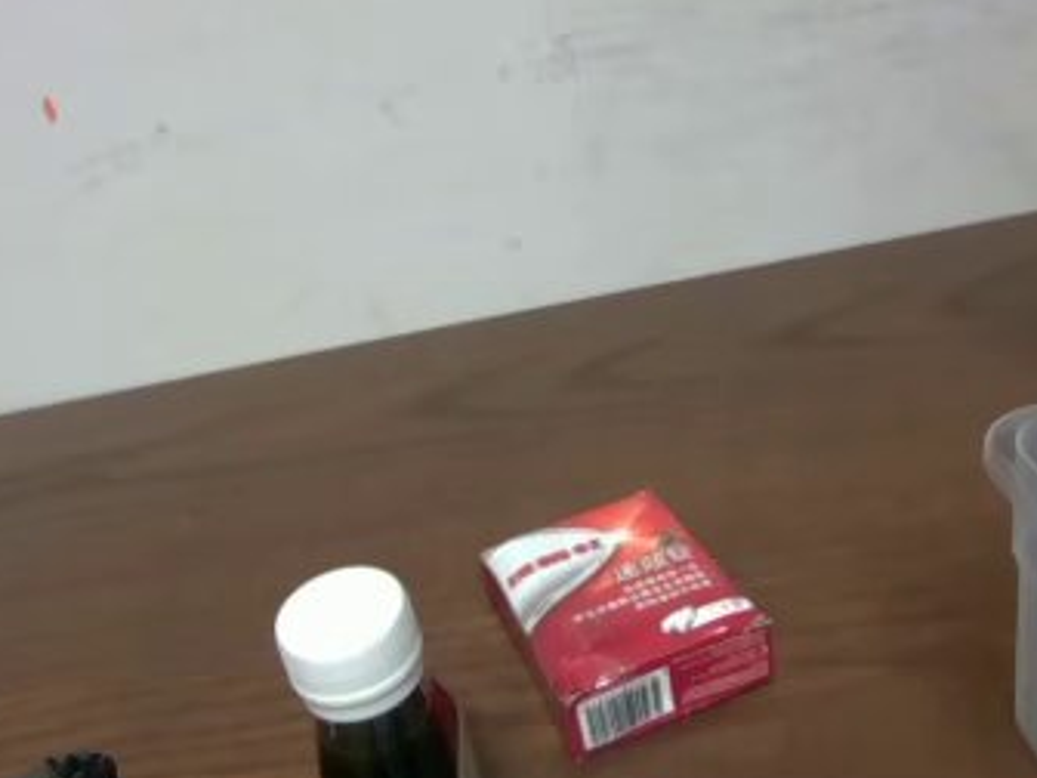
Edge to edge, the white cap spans 28 millimetres.
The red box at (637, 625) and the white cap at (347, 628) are 120 millimetres apart.
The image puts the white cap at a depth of 220 millimetres.
